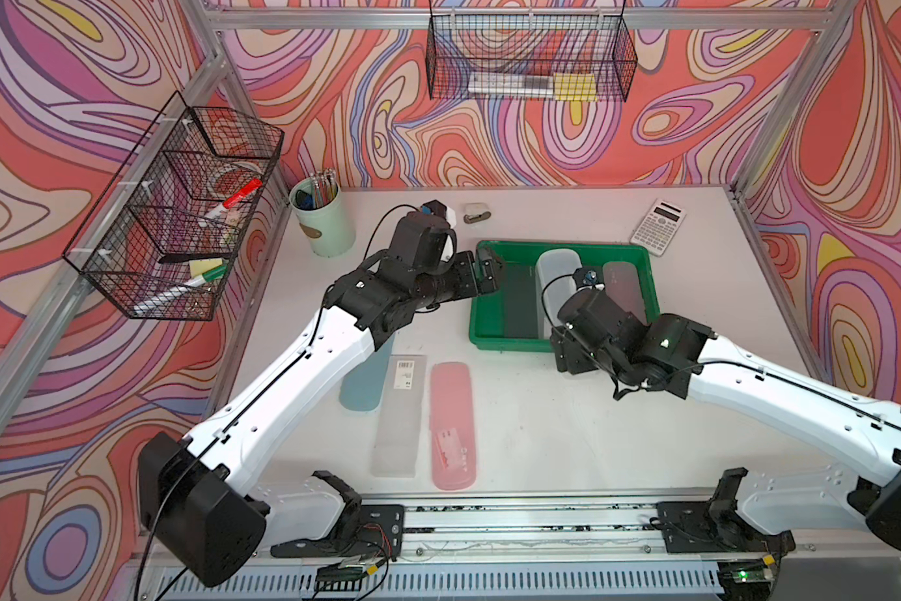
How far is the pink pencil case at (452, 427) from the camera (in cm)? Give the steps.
Physical span ≈ 22.3 cm
Opposite edges: (452, 362), (452, 492)
Span in pixels = 492 - 362 = 130 px
Focal length ≈ 480 px
Depth = focal length · physical span / span in pixels = 480 · 22.3 / 130 = 82.3 cm
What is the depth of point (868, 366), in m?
0.848
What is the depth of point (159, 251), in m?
0.754
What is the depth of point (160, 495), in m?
0.402
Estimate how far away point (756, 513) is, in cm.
61.6
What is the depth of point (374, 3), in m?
0.917
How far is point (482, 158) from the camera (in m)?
1.206
